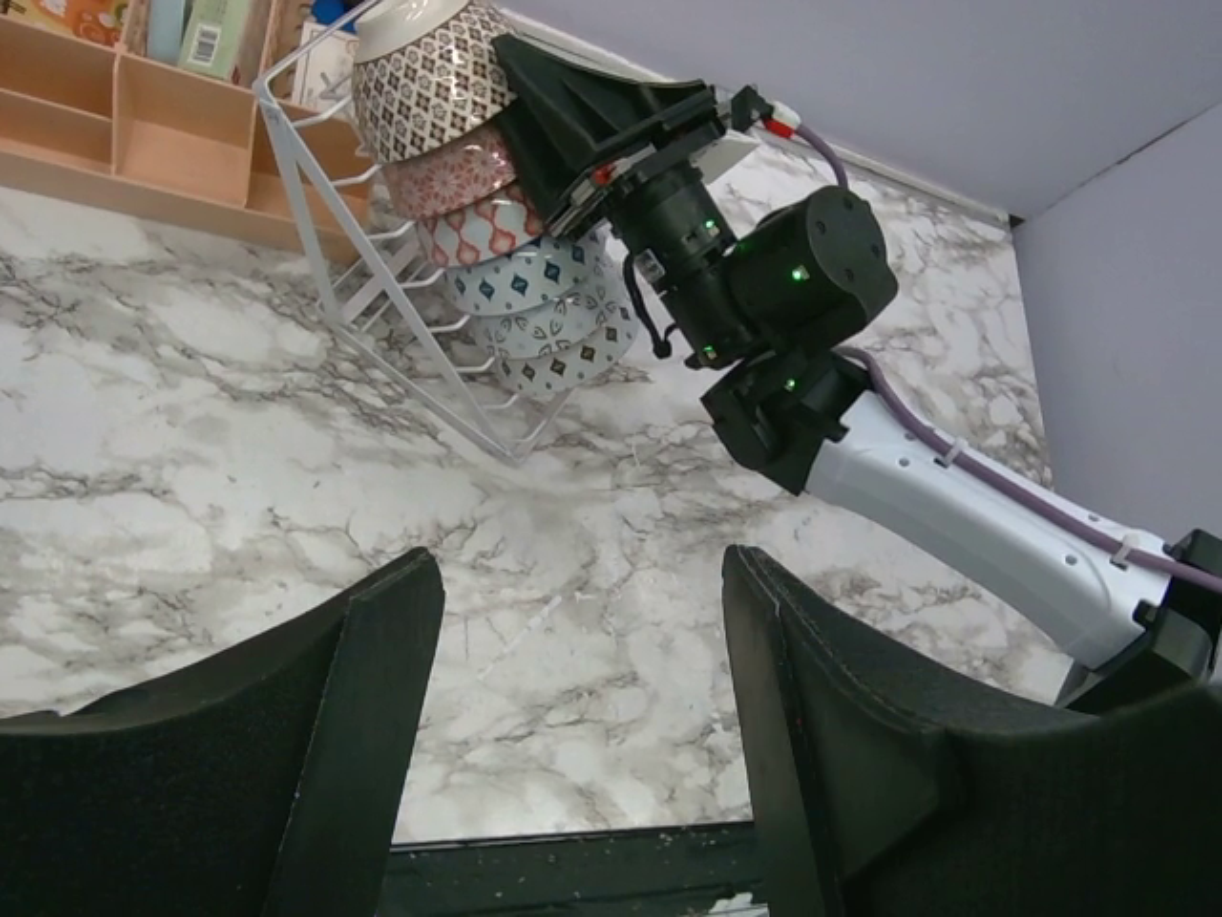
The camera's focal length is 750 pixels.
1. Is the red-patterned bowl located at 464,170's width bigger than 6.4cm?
No
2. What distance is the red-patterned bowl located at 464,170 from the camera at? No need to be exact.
~17in
